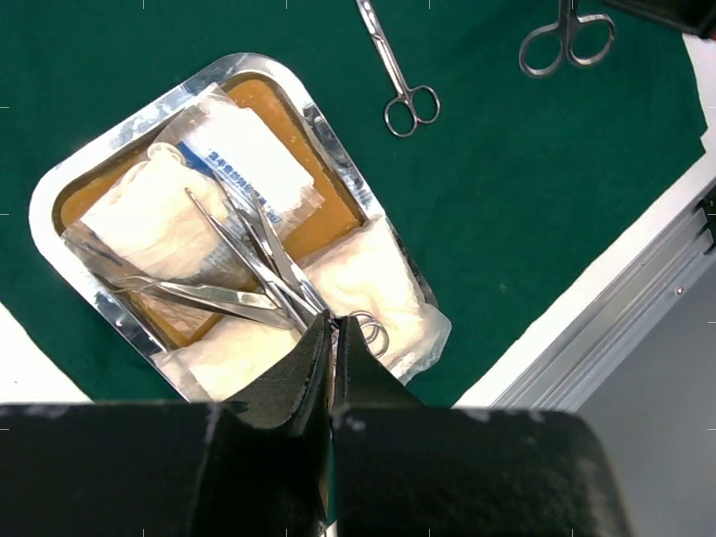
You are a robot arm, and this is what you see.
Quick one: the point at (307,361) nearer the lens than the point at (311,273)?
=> Yes
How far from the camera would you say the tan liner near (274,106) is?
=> Around 29 cm
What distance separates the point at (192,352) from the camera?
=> Around 29 cm
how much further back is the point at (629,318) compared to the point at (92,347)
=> Around 20 cm
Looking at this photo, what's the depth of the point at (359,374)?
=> Around 9 cm
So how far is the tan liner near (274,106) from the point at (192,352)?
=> Around 17 cm
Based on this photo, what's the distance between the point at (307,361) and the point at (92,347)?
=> Around 23 cm
